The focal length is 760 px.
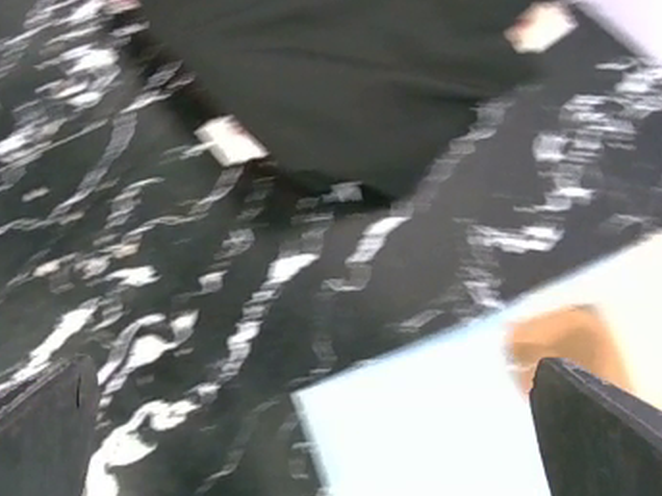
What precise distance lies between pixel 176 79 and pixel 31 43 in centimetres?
9.7

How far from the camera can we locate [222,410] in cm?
47.3

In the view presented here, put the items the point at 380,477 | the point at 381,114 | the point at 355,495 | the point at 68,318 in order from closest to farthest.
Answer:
1. the point at 380,477
2. the point at 355,495
3. the point at 68,318
4. the point at 381,114

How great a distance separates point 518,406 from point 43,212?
1.131 ft

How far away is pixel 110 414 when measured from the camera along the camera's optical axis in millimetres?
454

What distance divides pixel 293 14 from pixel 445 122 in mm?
125

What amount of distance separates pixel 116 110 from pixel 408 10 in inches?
8.24

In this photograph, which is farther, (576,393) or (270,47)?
(270,47)

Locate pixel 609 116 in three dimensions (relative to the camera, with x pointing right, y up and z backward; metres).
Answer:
(0.226, 0.107, -0.618)

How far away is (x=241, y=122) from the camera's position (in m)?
0.479

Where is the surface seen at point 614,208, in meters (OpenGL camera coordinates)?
(0.223, 0.031, -0.595)

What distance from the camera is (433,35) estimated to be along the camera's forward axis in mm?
522

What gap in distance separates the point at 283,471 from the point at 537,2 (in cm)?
38.6

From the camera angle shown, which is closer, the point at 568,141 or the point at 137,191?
the point at 137,191

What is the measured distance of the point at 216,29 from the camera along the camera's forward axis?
48.3cm

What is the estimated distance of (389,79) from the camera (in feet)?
1.640

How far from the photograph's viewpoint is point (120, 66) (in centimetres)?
51.4

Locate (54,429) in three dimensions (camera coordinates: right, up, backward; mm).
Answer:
(-46, -30, -123)

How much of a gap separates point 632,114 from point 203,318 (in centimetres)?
39.0

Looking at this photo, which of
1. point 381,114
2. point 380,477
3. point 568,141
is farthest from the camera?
point 568,141

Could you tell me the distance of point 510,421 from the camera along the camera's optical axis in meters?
0.248

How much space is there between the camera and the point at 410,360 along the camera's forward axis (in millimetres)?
311

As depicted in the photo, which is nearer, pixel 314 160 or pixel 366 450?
pixel 366 450
